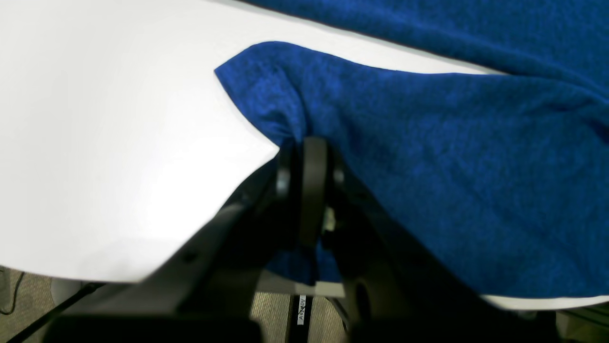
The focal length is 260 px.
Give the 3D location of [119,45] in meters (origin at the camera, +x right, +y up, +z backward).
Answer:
(-0.089, 0.061, -0.120)

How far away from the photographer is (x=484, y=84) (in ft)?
0.466

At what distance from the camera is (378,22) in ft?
0.450

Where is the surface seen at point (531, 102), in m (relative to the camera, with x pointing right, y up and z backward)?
(0.125, 0.040, -0.144)

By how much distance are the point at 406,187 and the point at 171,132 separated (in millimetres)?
124

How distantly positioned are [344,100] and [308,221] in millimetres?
70

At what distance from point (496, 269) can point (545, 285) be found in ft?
0.095

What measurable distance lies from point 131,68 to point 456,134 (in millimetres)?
171

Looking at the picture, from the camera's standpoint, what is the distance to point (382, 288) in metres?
0.065

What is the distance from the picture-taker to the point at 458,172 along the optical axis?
0.471ft

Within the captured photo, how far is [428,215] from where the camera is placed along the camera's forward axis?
14.1 cm

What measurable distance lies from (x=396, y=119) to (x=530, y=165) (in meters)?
0.085

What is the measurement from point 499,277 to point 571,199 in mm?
63

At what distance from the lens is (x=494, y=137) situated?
0.146 m

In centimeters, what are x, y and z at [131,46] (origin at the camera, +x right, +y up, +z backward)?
(-8.5, 6.1, -12.2)

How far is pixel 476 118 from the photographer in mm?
145

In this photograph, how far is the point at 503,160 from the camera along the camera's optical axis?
0.479 ft

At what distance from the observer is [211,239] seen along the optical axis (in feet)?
0.218
